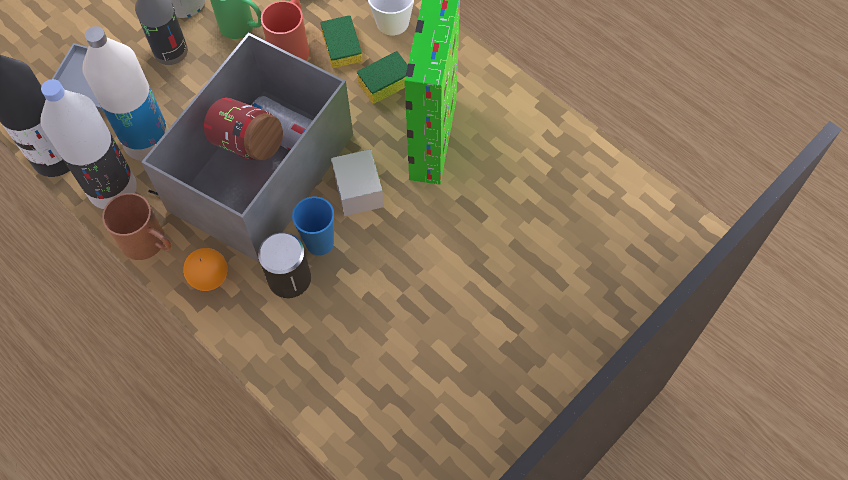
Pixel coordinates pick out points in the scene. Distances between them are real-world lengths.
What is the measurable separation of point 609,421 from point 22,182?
182.3cm

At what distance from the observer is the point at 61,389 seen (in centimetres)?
245.6

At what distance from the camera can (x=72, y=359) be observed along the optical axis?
8.170ft

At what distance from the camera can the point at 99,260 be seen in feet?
8.566

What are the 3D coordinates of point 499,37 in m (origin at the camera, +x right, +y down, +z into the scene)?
(0.224, -0.601, 2.919)

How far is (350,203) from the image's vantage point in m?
1.696

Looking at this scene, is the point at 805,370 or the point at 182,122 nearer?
the point at 182,122

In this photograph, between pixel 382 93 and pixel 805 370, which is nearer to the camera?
pixel 382 93

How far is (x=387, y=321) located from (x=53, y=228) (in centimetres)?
138.9

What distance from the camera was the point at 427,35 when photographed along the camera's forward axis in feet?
4.999

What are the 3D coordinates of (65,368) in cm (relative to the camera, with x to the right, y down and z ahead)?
(-90.4, 32.4, 248.0)

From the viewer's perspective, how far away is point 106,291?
101.24 inches

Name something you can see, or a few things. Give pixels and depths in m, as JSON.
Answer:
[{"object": "mug", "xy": [130, 219], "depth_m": 1.716}, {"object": "box", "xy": [431, 88], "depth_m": 1.494}]

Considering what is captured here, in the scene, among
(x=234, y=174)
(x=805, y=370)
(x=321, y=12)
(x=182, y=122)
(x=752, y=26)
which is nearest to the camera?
(x=182, y=122)

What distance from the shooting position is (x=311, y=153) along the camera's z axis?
166.8cm

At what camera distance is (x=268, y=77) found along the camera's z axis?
1790 millimetres

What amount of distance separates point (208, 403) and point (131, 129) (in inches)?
37.56

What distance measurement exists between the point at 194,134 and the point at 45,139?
25.1 centimetres
